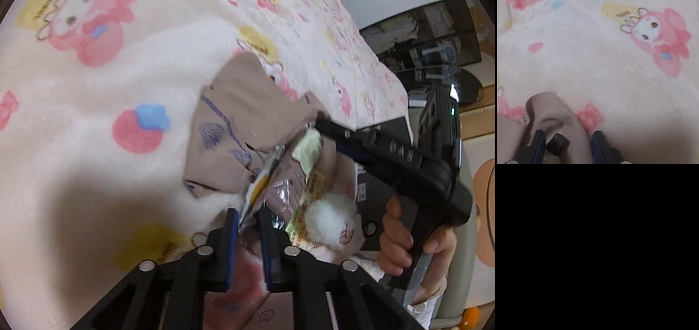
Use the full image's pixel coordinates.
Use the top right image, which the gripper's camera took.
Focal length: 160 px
ok so pixel 595,151 and pixel 648,75, which one is further away from the camera in this shot
[1] pixel 595,151
[2] pixel 648,75

2

is the pouch fabric at pixel 570,120 more distant from the lens than pixel 623,59
[1] No
[2] Yes

1

Tell me if the small black cylindrical cap at pixel 558,144 is nearer to the camera than 5 centimeters.
[1] Yes
[2] No

2

Pixel 669,46 — depth?
[1] 28.4 centimeters
[2] 14.3 centimeters
[3] 7.2 centimeters

2

What is the depth value of pixel 664,137?
[1] 2.4 centimeters
[2] 5.2 centimeters
[3] 11.3 centimeters
[4] 24.5 centimeters

3

Camera-to-pixel 673,80 range?
[1] 6.0 centimeters
[2] 13.0 centimeters

2

